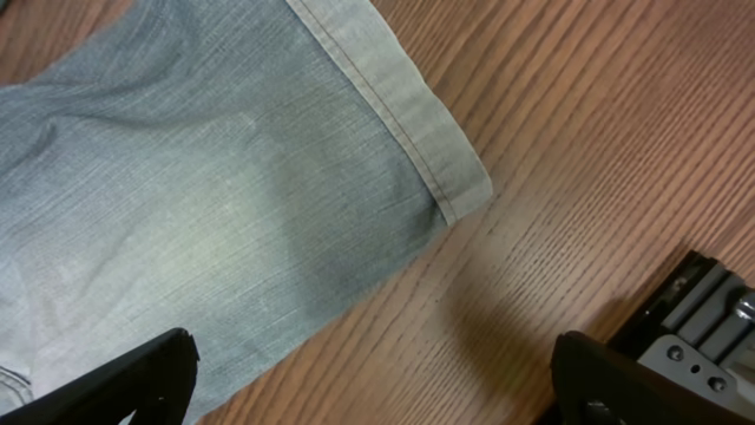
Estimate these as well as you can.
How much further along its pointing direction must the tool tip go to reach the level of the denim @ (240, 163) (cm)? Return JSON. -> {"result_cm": 14}
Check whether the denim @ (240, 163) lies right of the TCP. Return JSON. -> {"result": false}
